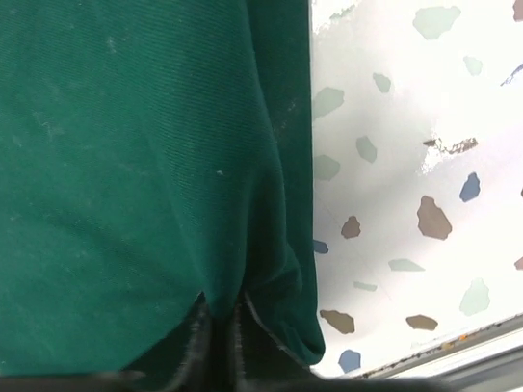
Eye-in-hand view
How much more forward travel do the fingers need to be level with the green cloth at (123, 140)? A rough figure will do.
5 centimeters.
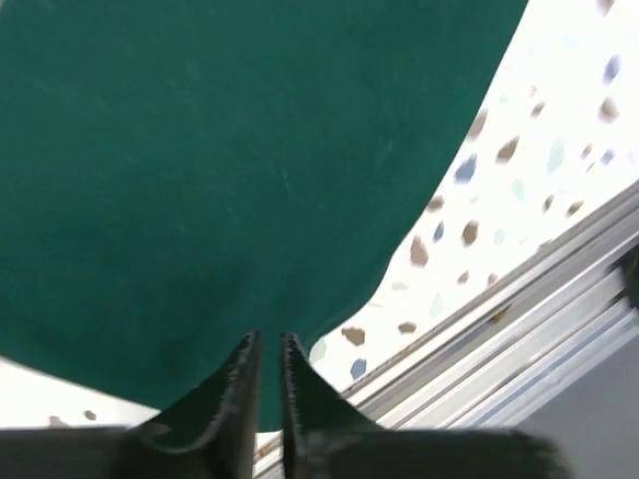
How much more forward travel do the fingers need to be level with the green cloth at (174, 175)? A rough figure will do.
8 centimeters.
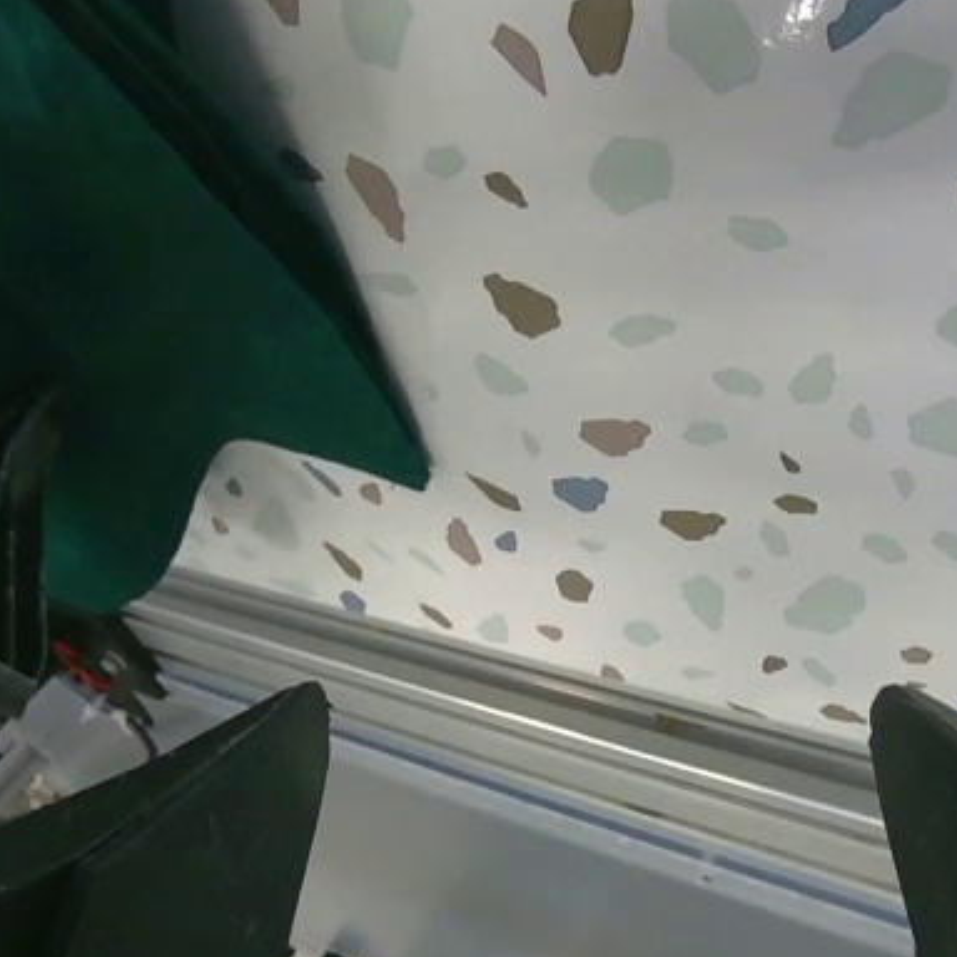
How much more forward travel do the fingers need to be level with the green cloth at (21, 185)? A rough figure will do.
13 centimeters.
